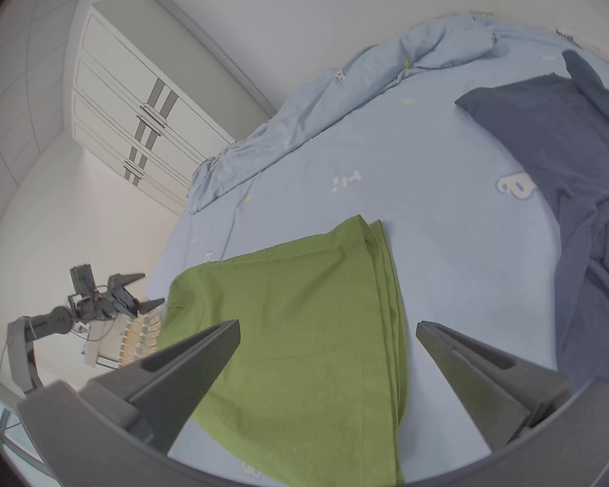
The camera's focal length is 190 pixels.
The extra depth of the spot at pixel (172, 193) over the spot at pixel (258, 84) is 59.2 centimeters.
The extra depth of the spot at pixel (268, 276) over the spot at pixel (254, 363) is 5.4 centimeters.
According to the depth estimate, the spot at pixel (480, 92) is 15.1 centimeters from the camera.
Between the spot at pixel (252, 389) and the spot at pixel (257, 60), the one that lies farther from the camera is the spot at pixel (257, 60).
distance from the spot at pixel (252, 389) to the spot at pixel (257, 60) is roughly 168.6 centimeters
